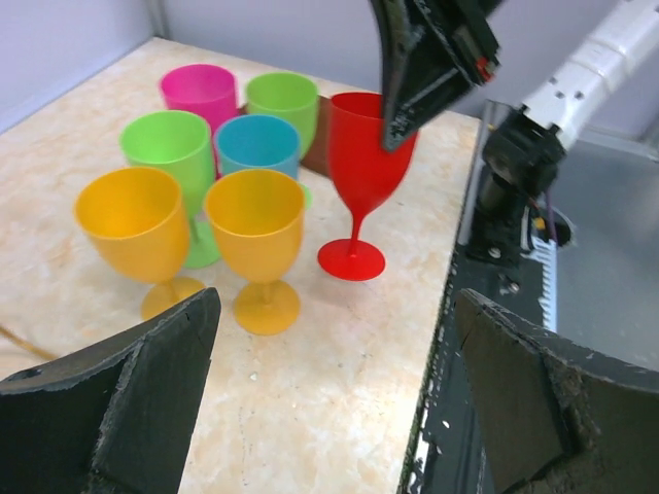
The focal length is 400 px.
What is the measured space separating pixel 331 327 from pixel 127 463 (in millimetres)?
367

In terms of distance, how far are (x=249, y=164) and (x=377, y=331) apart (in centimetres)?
23.3

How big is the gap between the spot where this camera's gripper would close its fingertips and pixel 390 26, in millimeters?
209

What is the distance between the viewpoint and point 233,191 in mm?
362

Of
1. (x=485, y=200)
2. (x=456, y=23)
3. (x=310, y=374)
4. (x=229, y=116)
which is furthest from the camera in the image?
(x=485, y=200)

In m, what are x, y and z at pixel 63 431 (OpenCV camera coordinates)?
(-0.045, 0.030, 0.066)

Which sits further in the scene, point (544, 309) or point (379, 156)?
point (544, 309)

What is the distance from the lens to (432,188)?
60.7 cm

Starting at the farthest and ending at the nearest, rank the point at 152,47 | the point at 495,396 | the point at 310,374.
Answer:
1. the point at 152,47
2. the point at 310,374
3. the point at 495,396

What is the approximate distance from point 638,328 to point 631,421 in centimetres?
52.3

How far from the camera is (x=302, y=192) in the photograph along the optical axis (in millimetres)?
346

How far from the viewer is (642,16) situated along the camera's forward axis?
16.19 inches

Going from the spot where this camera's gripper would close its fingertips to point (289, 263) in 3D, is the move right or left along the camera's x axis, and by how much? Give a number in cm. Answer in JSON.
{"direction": "left", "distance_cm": 4.2}

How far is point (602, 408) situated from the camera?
66mm

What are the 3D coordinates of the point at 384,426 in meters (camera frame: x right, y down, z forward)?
(0.048, 0.172, 0.386)

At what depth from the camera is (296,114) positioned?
426 mm

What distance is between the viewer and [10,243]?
0.488 meters

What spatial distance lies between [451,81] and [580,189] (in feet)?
1.486

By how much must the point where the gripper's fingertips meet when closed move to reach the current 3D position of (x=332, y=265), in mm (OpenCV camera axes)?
(-4, -1, 273)

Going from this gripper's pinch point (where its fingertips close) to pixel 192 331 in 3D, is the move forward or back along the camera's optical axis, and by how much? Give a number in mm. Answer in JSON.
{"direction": "back", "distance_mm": 27}

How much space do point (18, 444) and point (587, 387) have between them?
0.091 m

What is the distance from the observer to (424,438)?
37.9 centimetres

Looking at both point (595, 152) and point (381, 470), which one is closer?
point (381, 470)

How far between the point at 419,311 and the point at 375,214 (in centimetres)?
15.9

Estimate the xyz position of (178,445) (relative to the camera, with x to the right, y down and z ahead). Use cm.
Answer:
(-4.4, 5.6, 11.2)

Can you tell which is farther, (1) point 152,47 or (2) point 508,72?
(1) point 152,47

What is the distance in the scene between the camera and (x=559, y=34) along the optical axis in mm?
656
